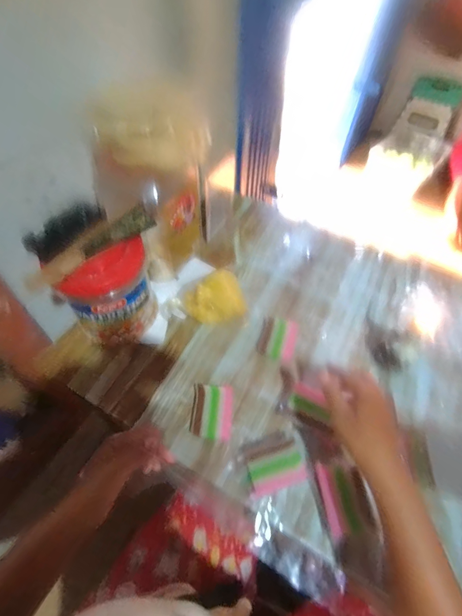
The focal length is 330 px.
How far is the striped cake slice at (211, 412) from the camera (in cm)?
49.6
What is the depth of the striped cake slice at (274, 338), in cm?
57.7
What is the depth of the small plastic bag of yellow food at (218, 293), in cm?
60.4
